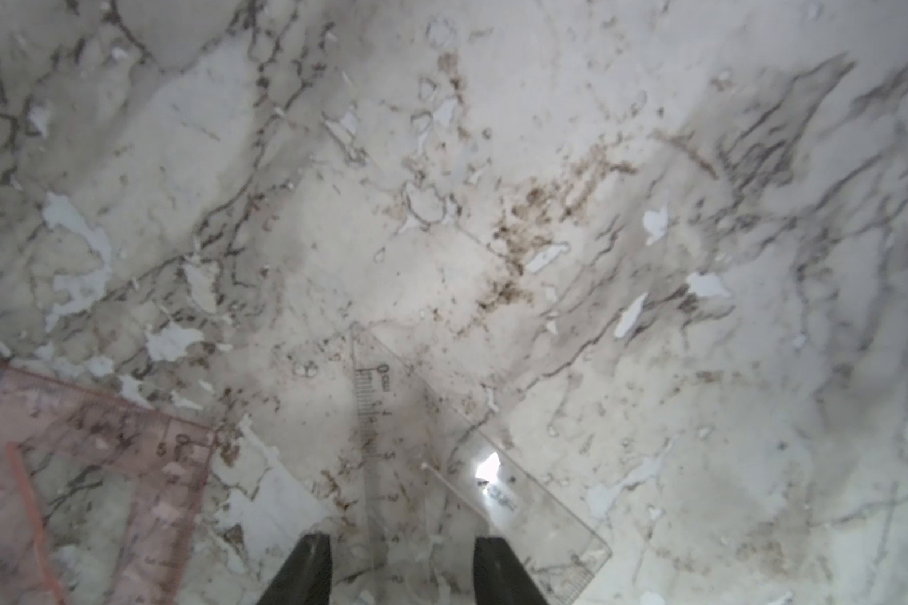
the pink set square at x=84, y=462 distance (gripper tips): 0.081 meters
